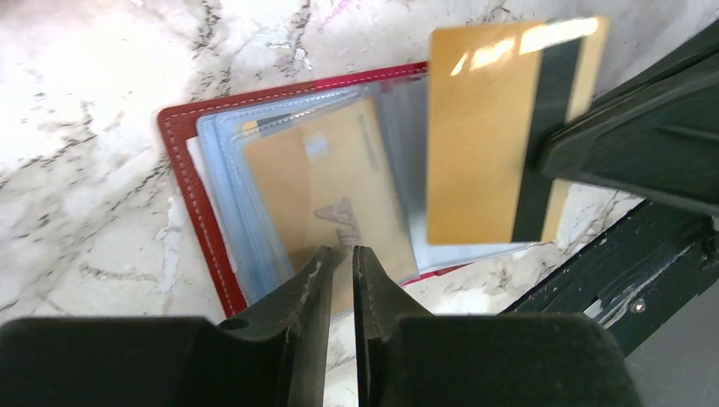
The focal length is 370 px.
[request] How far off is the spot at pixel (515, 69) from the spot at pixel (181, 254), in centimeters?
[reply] 14.0
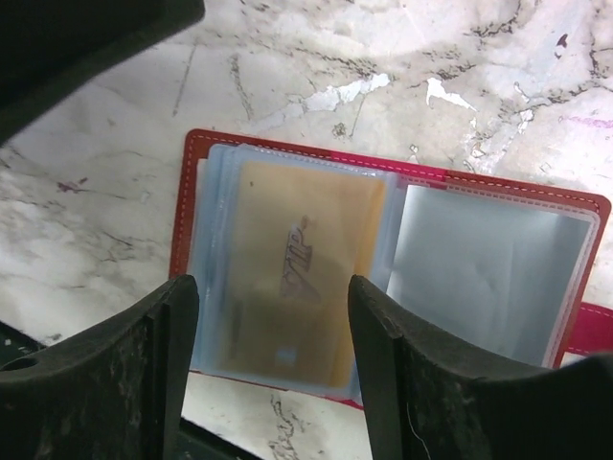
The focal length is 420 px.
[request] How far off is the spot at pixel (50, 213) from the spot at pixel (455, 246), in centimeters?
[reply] 17.0
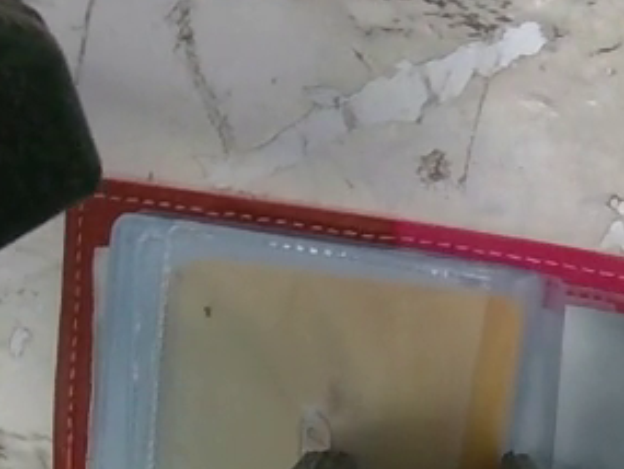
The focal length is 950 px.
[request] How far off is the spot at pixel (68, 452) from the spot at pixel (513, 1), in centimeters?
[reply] 11.2
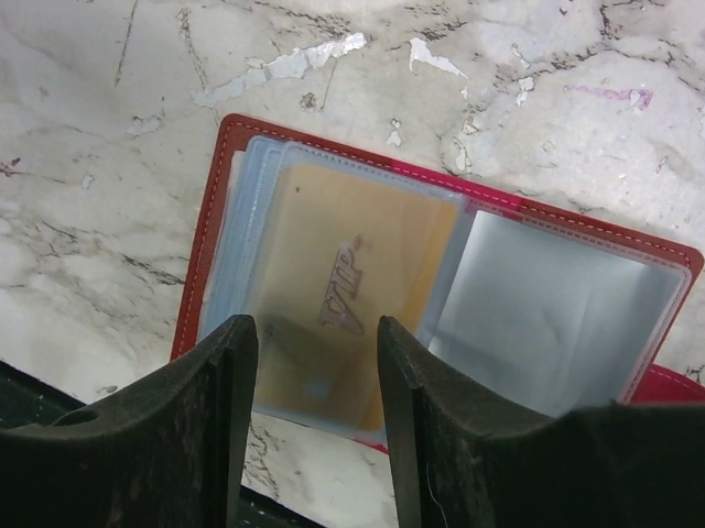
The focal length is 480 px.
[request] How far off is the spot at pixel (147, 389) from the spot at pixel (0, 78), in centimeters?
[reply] 14.5
